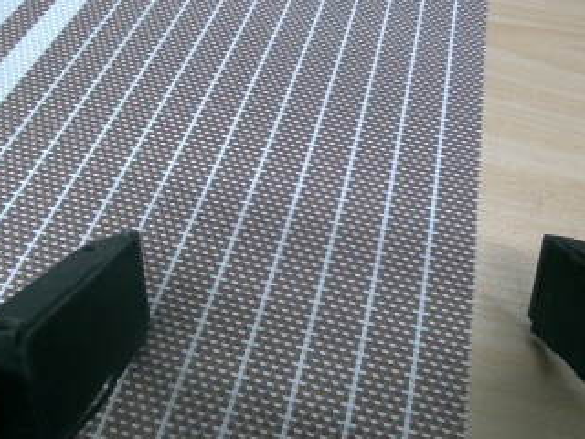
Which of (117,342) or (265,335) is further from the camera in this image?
(265,335)

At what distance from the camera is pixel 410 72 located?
0.452ft

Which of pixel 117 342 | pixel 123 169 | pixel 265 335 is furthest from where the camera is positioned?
pixel 123 169

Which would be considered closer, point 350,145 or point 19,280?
point 19,280

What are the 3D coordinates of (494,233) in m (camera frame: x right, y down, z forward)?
(0.056, 0.004, 0.109)

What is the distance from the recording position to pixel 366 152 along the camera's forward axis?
0.397ft

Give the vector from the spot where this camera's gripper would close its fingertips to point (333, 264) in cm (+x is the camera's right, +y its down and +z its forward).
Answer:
(-0.1, 0.5, -0.8)

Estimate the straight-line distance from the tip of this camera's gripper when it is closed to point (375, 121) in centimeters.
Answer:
4.3

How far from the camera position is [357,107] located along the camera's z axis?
0.130 metres

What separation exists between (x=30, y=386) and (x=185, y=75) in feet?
0.359

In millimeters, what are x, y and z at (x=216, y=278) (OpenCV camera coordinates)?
(-19, 15, 102)

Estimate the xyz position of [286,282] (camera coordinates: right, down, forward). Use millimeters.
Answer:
(-2, 16, 102)

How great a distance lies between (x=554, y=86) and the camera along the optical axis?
136 millimetres

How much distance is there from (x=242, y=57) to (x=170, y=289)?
0.086 metres

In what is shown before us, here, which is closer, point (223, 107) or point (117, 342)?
point (117, 342)

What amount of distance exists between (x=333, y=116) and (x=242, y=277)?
60 millimetres

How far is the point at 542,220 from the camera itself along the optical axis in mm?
111

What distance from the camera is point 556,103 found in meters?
0.132

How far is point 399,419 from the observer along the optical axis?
0.285 ft

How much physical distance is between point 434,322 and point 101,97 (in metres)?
0.122

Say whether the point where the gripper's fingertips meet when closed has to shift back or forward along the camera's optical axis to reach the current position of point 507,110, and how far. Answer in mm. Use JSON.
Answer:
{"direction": "forward", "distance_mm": 18}

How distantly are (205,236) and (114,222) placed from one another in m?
0.026

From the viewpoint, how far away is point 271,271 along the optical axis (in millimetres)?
103

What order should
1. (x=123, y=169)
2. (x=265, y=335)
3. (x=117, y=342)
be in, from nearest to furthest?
(x=117, y=342) → (x=265, y=335) → (x=123, y=169)

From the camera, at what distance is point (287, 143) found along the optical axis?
123 millimetres

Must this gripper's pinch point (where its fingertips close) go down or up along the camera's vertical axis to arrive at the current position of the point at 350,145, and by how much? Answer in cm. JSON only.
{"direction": "up", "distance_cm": 2.9}

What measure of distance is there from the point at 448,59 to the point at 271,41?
0.065 meters
